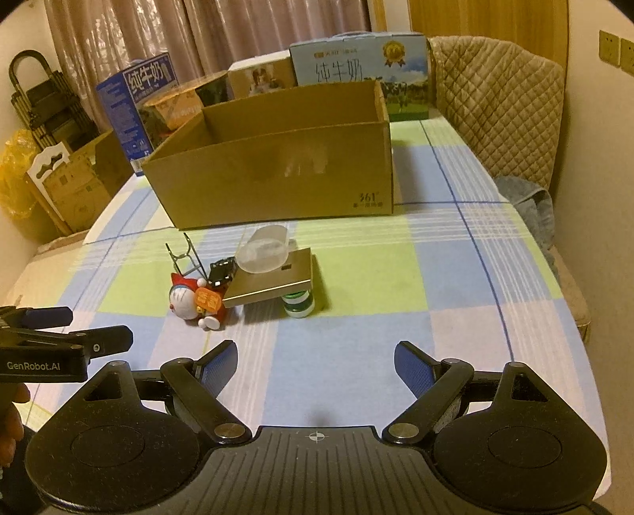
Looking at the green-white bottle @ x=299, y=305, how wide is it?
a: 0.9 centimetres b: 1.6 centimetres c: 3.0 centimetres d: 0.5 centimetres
c

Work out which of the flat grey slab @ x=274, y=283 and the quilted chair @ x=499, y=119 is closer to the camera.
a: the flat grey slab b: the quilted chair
a

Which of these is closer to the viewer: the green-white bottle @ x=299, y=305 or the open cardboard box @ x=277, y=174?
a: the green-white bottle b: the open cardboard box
a

